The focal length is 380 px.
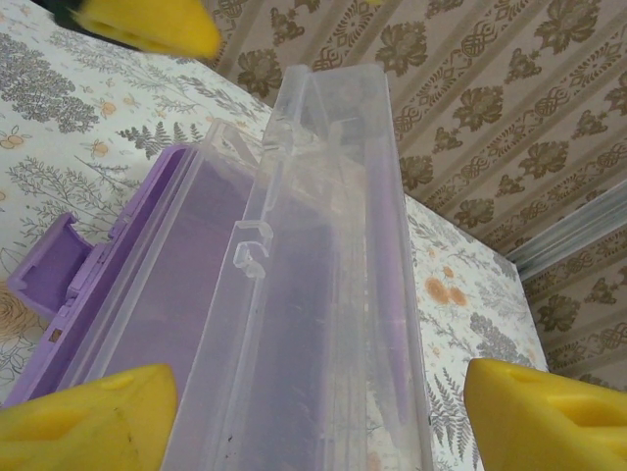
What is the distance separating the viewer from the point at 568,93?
510 mm

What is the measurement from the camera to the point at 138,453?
0.247ft

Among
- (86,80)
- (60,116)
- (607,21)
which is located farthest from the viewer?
(607,21)

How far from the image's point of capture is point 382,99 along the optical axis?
206 mm

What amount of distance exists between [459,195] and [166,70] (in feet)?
1.584

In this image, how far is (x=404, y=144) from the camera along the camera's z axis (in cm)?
59.0

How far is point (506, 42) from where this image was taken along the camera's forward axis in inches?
18.72

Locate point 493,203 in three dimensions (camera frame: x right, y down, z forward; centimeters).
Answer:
(30.2, -5.4, 65.0)

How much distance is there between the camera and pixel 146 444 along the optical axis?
7.8 centimetres

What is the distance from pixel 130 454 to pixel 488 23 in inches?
21.70

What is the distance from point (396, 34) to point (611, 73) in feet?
0.925

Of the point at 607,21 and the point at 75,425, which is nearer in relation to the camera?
the point at 75,425

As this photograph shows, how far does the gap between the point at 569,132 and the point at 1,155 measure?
0.666m

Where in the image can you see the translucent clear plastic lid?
(333,196)

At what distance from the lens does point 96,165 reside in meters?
0.329

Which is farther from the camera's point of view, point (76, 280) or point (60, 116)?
point (60, 116)

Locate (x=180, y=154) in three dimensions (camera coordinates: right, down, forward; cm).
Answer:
(-10.3, -6.1, 29.0)

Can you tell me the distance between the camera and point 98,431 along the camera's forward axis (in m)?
0.062
